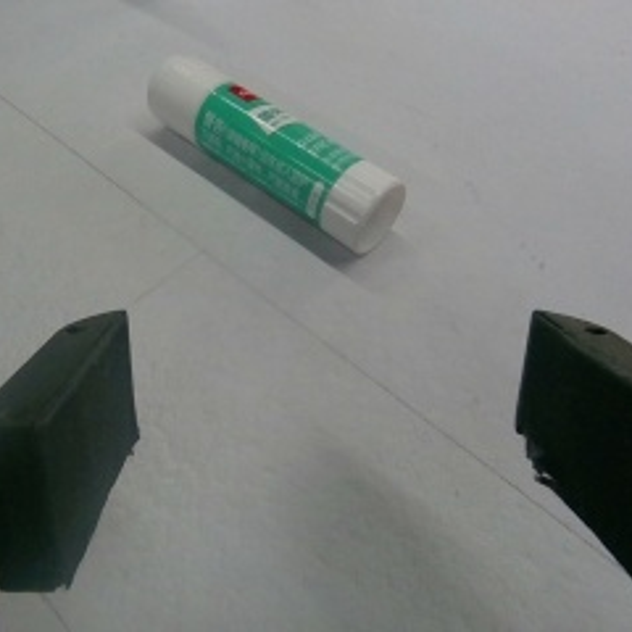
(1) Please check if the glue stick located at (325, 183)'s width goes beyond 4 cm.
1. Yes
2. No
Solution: 2
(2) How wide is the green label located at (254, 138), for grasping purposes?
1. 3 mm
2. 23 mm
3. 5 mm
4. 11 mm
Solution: 2
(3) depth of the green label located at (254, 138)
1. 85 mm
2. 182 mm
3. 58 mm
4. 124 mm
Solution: 2
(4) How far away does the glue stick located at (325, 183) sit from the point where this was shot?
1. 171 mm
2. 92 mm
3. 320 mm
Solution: 1
